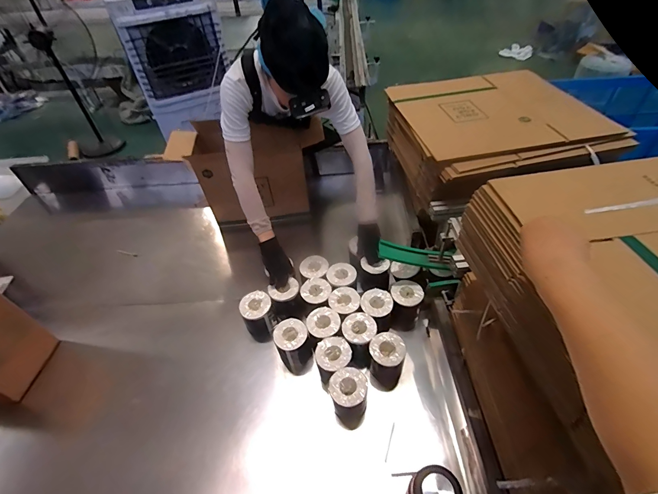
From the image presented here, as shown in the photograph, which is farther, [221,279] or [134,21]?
[134,21]

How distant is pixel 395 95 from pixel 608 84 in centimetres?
119.2

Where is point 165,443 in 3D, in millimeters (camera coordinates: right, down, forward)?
(-445, 534, 933)

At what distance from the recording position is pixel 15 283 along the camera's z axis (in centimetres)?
132.0

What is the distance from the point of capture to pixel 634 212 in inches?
20.46

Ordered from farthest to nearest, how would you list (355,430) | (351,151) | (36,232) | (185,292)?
(36,232), (185,292), (351,151), (355,430)

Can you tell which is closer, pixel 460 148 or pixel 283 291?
pixel 460 148

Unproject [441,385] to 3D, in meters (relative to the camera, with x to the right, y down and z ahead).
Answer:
(0.310, 0.379, 0.941)

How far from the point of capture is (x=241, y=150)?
105.3cm

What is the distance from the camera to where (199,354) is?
1085 millimetres

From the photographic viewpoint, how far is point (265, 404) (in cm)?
95.1

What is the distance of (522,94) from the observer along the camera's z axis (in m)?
1.137

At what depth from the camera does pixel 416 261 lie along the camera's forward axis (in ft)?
3.291

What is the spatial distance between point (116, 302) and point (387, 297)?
1.016 m

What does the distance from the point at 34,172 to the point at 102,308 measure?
80.6 cm

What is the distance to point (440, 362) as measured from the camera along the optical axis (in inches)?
38.08

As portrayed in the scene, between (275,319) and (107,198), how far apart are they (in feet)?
4.083

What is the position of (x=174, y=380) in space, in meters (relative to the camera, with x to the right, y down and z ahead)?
(-0.468, 0.402, 1.036)

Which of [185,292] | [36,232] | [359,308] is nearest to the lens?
[359,308]

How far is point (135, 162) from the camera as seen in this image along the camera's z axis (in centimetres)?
157.1

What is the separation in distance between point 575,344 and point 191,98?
284.7cm

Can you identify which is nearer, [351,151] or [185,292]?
[351,151]

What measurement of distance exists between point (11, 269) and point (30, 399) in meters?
0.637
